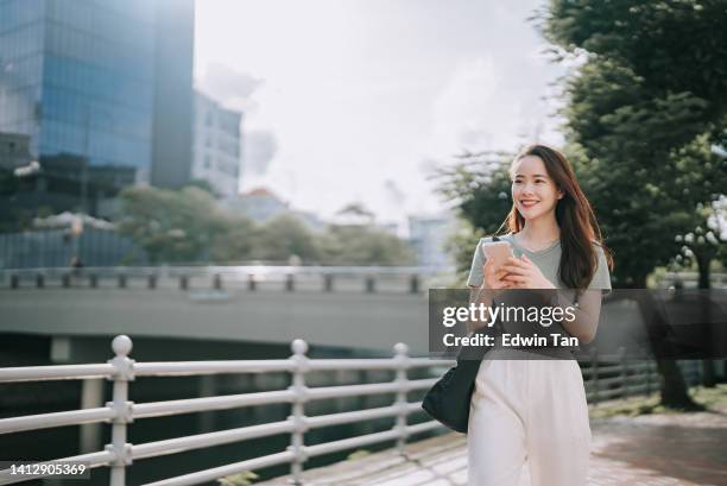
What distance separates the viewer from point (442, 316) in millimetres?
3887

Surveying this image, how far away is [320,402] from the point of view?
2950 centimetres

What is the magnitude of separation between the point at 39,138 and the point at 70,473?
59.5m

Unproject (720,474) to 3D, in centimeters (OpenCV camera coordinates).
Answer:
(332, 215, 712)

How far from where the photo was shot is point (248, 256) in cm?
5956

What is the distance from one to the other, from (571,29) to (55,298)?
28301 millimetres

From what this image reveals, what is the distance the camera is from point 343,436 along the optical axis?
2056cm

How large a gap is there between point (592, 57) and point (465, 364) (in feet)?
32.8

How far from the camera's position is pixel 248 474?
6656 mm

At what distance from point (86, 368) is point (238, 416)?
21.3 meters

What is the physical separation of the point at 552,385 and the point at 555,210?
75 centimetres

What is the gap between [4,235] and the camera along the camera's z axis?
55.6m

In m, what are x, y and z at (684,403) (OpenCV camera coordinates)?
(5.45, 2.72, 12.98)

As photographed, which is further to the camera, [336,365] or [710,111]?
[710,111]

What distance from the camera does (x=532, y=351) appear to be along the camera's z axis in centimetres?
284

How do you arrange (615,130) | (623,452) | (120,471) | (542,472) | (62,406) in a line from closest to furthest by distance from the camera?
(542,472) → (120,471) → (623,452) → (615,130) → (62,406)

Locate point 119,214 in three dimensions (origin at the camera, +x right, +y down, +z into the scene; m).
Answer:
(-18.77, -2.19, 58.91)

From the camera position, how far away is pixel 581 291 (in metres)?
2.88

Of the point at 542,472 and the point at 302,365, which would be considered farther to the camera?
the point at 302,365

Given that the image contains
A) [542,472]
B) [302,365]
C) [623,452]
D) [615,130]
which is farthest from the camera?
[615,130]

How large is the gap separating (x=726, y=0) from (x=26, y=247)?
55371 millimetres

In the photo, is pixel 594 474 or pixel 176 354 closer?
pixel 594 474

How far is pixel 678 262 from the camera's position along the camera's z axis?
12.3 metres
